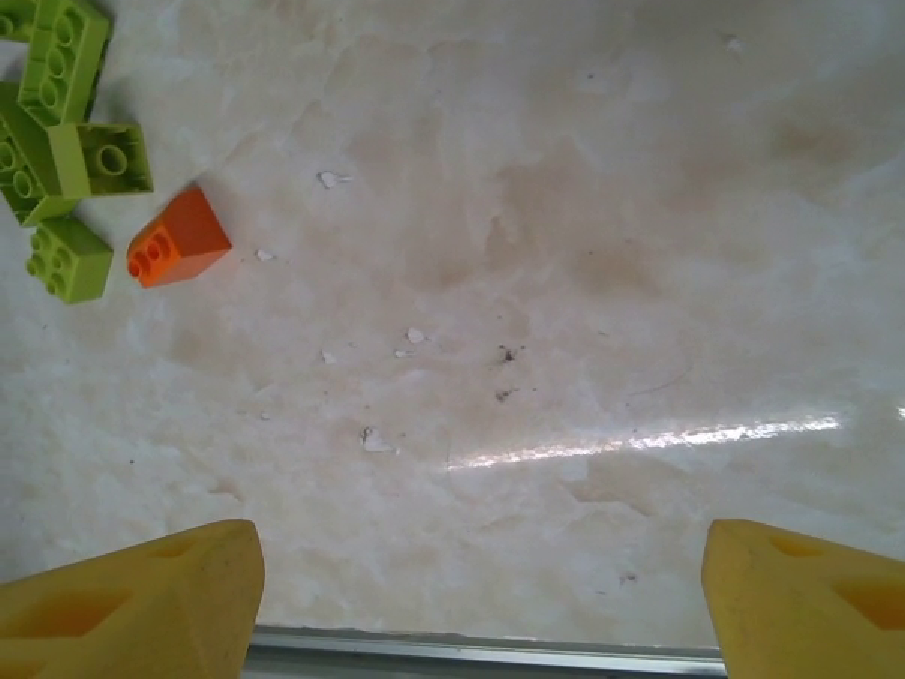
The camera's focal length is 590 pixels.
Question: Relative to the gripper's fingertips, which is closer, the green brick at (x=101, y=158) or the orange lego at (x=185, y=240)? Return JSON.
Answer: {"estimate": "orange lego"}

Question: If the lime green lego at (x=71, y=258) stays put, must the gripper move to the right to align with it? Return JSON.
Answer: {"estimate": false}

